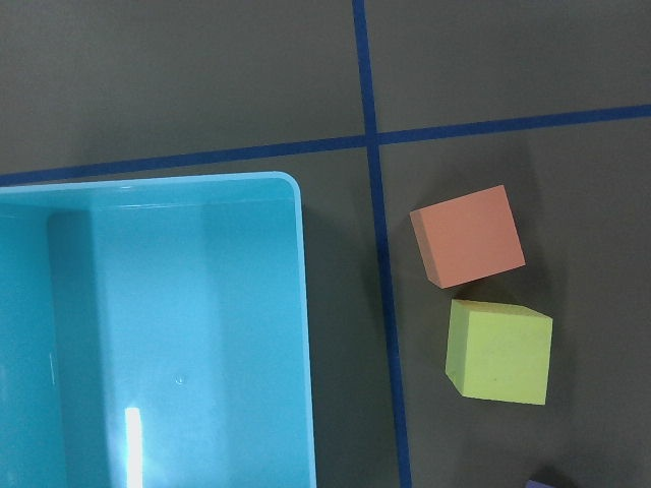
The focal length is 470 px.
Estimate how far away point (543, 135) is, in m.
0.395
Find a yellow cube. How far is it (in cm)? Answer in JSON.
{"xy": [498, 354], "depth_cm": 34.5}
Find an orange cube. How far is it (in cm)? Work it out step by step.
Location: (468, 235)
Edge pixels: (456, 198), (479, 279)
Apparent span = sqrt((479 - 456)**2 + (279 - 198)**2) = 84 px
Real span ~ 6.2 cm
Depth = focal length * real span / apparent span = 470 * 6.2 / 84 = 34.7 cm
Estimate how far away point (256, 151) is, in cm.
40.7
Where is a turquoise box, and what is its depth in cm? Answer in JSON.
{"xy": [153, 324], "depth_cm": 41.6}
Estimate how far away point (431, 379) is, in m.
0.410
